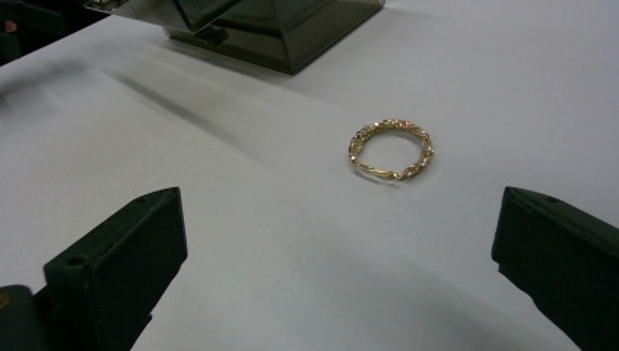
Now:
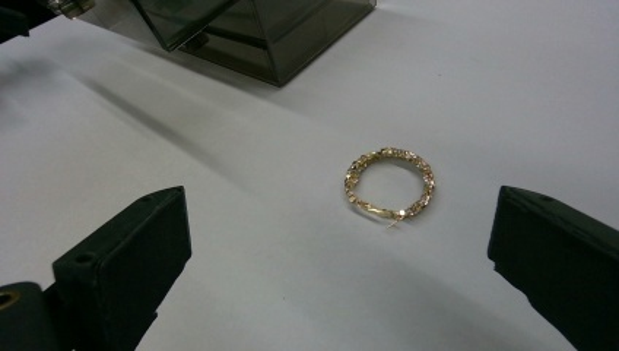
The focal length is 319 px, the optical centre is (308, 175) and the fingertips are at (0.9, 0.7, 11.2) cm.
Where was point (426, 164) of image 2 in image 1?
[425, 132]
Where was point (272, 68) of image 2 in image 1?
[285, 56]
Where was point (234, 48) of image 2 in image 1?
[251, 41]
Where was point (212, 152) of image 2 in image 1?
[228, 130]
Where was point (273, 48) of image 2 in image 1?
[287, 37]
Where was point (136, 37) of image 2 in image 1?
[165, 22]
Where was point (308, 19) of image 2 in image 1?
[320, 13]
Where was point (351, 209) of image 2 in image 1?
[353, 173]
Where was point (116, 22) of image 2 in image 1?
[149, 14]
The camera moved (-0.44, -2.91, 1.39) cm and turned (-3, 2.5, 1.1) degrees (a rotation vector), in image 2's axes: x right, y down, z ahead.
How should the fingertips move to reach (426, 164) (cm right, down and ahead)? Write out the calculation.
Match in image 1: (425, 132)
Lens distortion: small
With the camera's turn undone = (425, 132) rotated by (3, -2.5, -1.1) degrees = (409, 114)
Shift in y = 114 - 164 = -50 px
Pixels from centre = 114 - 175 = -61 px
Depth = (focal length * move down - pixels from centre * move ahead) / shift = (319 * (-2.91) - (-61) * 1.39) / (-50) = (-928.29 - (-84.79)) / (-50) = -843.5 / (-50) = 16.9 cm
Right of the camera = (x - centre x) * depth / focal length = (426 - 308) * 16.9 / 319 = 6.3 cm
Down from the camera = (y - centre y) * depth / focal length = (164 - 175) * 16.9 / 319 = -0.6 cm
From the fingertips = (right, down, depth) - fingertips = (6.3, -0.6, 16.9) - (0.9, 0.7, 11.2) = (5.4, -1.3, 5.7) cm
Between the fingers? no
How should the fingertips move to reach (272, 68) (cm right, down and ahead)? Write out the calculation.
Match in image 1: (285, 56)
Lens distortion: small
With the camera's turn undone = (285, 56) rotated by (3, -2.5, -1.1) degrees = (268, 37)
Shift in y = 37 - 68 = -31 px
Pixels from centre = 37 - 175 = -138 px
Depth = (focal length * move down - pixels from centre * move ahead) / shift = (319 * (-2.91) - (-138) * 1.39) / (-31) = (-928.29 - (-191.82)) / (-31) = -736.47 / (-31) = 23.8 cm
Right of the camera = (x - centre x) * depth / focal length = (272 - 308) * 23.8 / 319 = -2.7 cm
Down from the camera = (y - centre y) * depth / focal length = (68 - 175) * 23.8 / 319 = -8.0 cm
From the fingertips = (right, down, depth) - fingertips = (-2.7, -8.0, 23.8) - (0.9, 0.7, 11.2) = (-3.6, -8.7, 12.6) cm
Between the fingers? no
